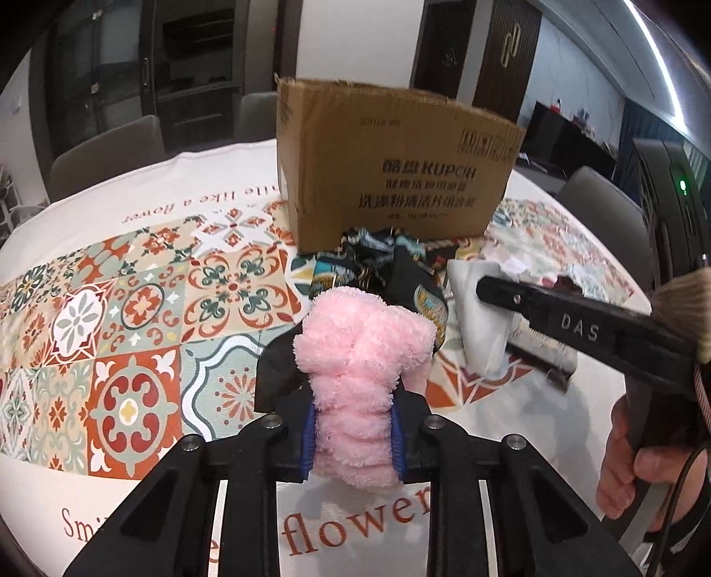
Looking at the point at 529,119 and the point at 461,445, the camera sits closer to the point at 461,445.
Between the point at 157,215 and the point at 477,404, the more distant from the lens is the point at 157,215.
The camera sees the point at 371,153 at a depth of 187 mm.
